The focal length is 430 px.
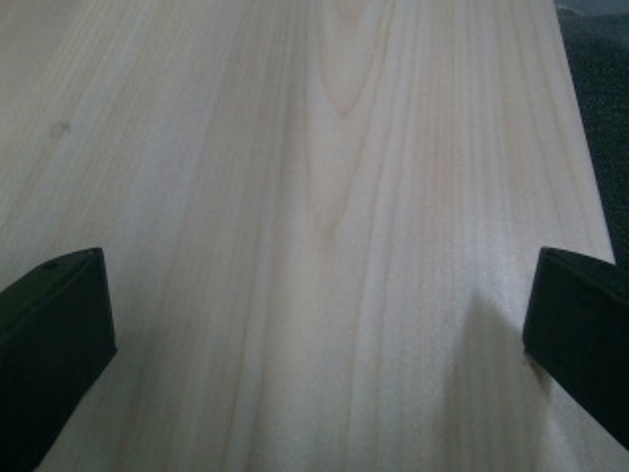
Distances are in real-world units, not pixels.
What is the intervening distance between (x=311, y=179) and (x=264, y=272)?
0.030 meters

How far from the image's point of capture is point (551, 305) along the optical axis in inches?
3.19

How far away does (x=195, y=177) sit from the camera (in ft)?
0.378

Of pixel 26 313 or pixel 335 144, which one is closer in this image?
pixel 26 313

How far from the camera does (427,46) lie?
5.76 inches

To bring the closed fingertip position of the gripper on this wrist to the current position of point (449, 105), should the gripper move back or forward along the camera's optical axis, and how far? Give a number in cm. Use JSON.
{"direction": "forward", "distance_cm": 2.2}

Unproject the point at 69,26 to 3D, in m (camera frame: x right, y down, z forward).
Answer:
(-0.083, -0.071, 0.137)

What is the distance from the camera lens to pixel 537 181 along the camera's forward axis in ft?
0.412

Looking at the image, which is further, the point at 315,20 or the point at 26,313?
the point at 315,20

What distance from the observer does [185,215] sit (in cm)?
11.0

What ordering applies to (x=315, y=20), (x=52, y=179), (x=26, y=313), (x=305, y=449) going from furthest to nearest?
(x=315, y=20) > (x=52, y=179) > (x=305, y=449) > (x=26, y=313)

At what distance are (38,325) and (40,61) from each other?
4.30 inches

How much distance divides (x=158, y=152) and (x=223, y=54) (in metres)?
0.043

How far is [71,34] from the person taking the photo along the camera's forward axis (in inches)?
5.32

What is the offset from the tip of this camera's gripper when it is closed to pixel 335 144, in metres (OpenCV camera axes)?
(0.007, -0.034, 0.011)

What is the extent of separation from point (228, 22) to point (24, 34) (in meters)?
0.068

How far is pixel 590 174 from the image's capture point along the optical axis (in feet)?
0.422

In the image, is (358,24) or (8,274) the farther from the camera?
(358,24)

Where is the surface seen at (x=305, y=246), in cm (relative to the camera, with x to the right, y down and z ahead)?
(-0.3, 0.3, 10.9)

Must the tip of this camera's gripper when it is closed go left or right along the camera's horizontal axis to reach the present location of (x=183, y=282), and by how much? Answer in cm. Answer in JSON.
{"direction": "left", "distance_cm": 3.1}

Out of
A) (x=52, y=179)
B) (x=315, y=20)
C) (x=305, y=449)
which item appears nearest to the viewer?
(x=305, y=449)

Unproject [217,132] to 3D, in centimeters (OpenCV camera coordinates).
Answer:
(-2.9, -3.0, 12.3)

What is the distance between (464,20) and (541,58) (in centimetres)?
2.8

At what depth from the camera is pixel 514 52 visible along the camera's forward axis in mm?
149

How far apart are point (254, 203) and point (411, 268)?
4.4 centimetres

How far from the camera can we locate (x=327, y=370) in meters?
0.096

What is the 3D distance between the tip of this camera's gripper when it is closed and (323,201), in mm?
17
